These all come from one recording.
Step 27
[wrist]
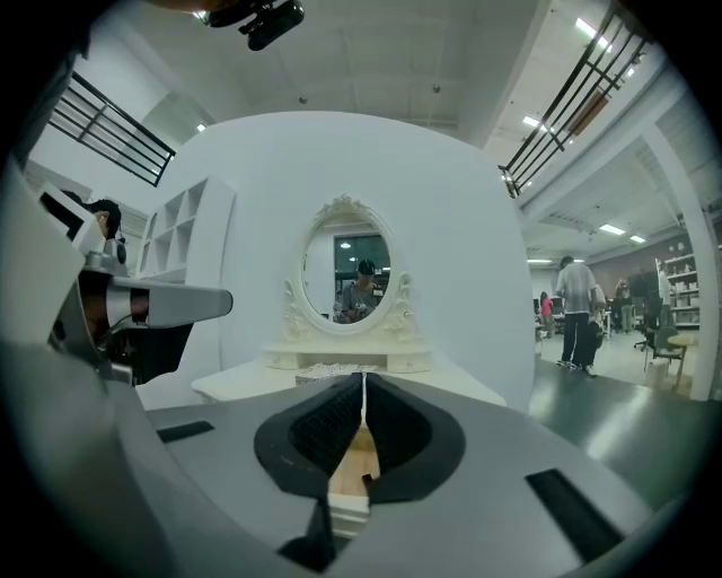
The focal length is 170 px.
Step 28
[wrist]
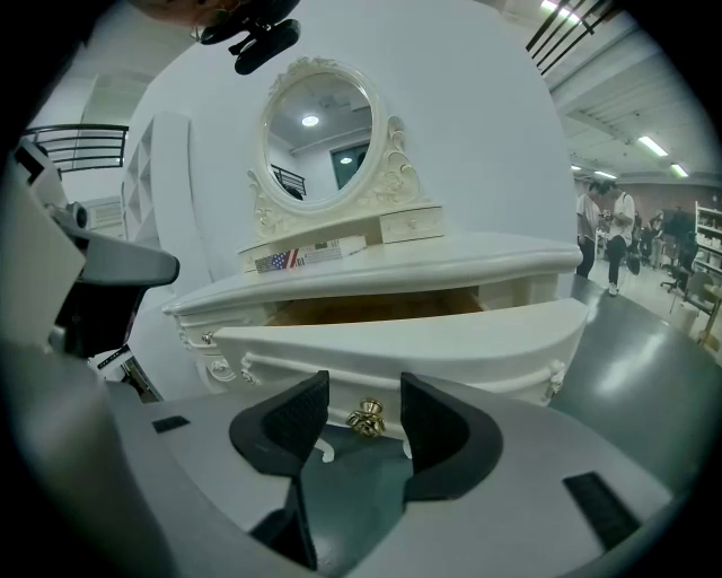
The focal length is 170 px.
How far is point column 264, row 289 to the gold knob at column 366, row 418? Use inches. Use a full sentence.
The 3D distance between point column 264, row 289 and the gold knob at column 366, row 418 comes to 8.4 inches.

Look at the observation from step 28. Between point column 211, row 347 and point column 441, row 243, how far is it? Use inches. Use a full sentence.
The Euclidean distance from point column 441, row 243 to point column 211, row 347 measures 22.6 inches.

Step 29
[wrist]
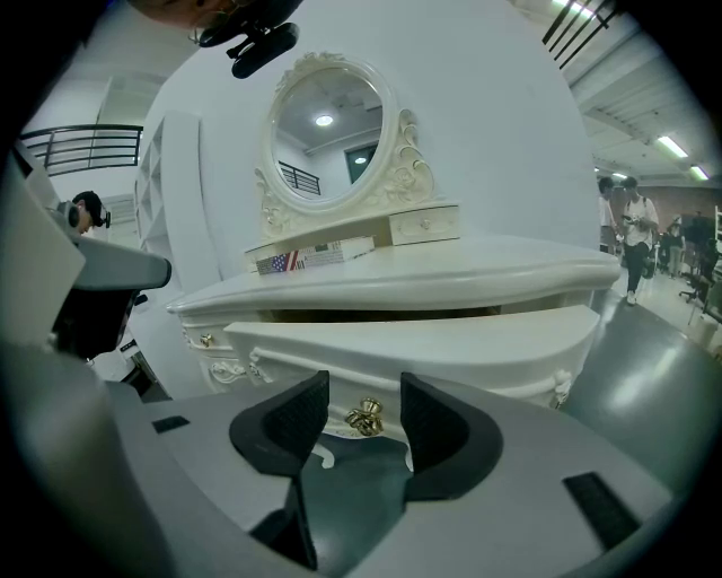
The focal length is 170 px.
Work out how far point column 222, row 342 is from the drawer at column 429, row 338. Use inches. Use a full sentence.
Measured in 3D, the distance from point column 222, row 342 to the drawer at column 429, row 338 is 16.6 inches.

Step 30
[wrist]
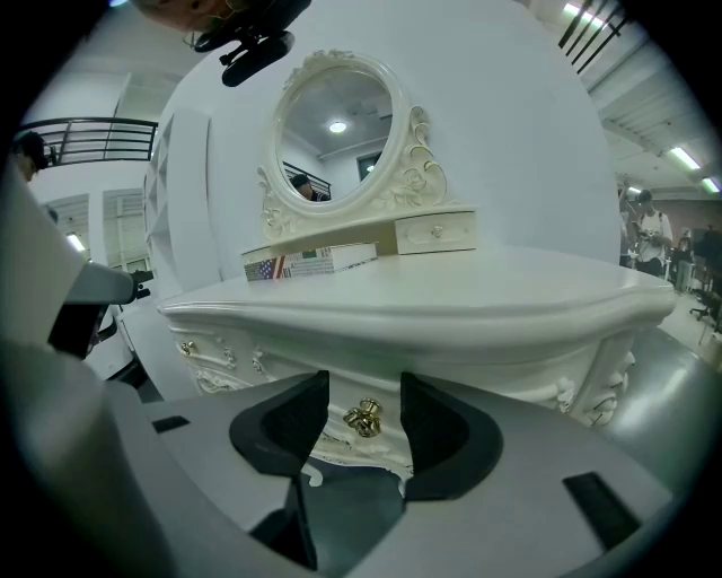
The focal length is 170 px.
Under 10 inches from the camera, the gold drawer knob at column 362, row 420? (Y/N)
Y

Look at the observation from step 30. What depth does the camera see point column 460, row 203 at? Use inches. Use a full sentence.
The depth of point column 460, row 203 is 15.5 inches.

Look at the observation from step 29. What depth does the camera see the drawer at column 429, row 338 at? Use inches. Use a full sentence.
The distance between the lens and the drawer at column 429, row 338 is 4.2 inches.

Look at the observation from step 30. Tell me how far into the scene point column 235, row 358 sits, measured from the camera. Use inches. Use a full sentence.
The range from the camera to point column 235, row 358 is 8.4 inches.

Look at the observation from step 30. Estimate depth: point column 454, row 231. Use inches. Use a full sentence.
The camera sees point column 454, row 231 at a depth of 12.2 inches.

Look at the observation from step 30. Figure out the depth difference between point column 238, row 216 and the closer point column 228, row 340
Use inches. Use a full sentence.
The distance from the camera to point column 238, row 216 minus the distance to point column 228, row 340 comes out to 18.2 inches.

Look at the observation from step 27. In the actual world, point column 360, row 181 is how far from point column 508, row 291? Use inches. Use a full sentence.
A straight line from point column 360, row 181 to point column 508, row 291 would be 40.5 inches long.

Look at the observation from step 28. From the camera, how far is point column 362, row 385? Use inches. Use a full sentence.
Point column 362, row 385 is at a depth of 4.3 inches.

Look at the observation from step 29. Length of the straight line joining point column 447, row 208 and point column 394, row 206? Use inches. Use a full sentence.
Point column 394, row 206 lies at a distance from point column 447, row 208 of about 7.2 inches.

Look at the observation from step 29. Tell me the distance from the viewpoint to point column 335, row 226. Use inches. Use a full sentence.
Looking through the camera, point column 335, row 226 is about 17.6 inches away.

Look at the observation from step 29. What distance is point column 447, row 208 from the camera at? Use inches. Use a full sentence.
Point column 447, row 208 has a depth from the camera of 13.8 inches.

